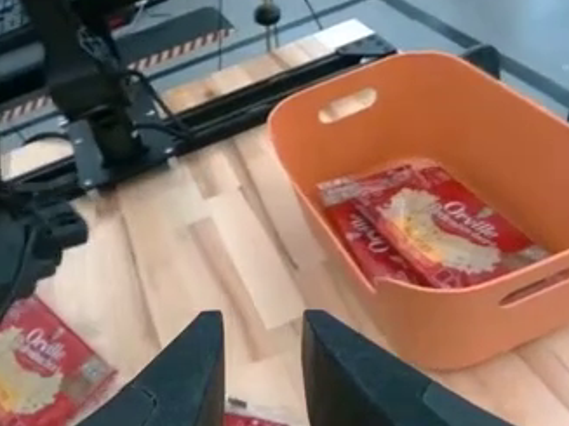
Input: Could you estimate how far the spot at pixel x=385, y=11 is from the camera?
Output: 285.2 centimetres
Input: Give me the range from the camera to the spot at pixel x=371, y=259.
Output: 50.7 centimetres
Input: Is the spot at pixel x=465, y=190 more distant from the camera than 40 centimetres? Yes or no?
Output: yes
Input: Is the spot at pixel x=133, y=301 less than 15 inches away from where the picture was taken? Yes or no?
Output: no
